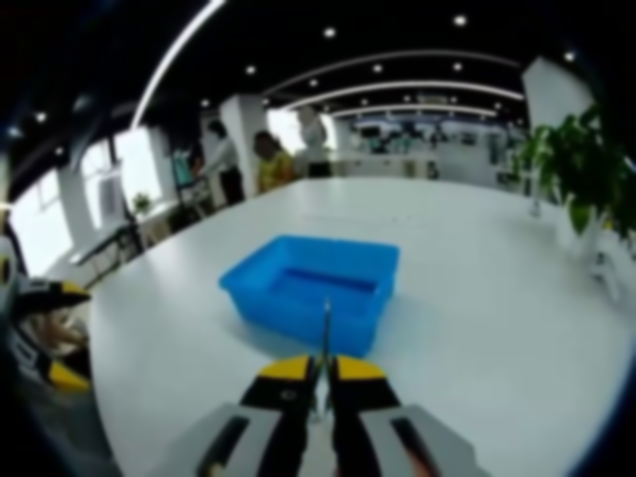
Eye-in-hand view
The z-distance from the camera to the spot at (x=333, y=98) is four thousand six hundred sixty-seven millimetres.
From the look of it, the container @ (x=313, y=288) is two hundred sixty millimetres from the camera.
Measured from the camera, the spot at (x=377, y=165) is two thousand three hundred seventy-six millimetres away.
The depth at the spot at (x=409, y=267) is two hundred seventy-four millimetres.
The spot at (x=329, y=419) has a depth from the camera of one hundred nineteen millimetres.
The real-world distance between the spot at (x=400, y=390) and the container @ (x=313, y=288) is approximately one hundred sixty millimetres.
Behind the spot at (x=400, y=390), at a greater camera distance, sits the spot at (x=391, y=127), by four thousand four hundred seventy-two millimetres.
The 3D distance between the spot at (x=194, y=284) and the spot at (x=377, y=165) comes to two thousand five hundred thirty-five millimetres.
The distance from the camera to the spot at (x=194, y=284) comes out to three hundred ten millimetres.
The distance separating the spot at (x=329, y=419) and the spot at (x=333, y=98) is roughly six thousand three hundred fifty-seven millimetres.
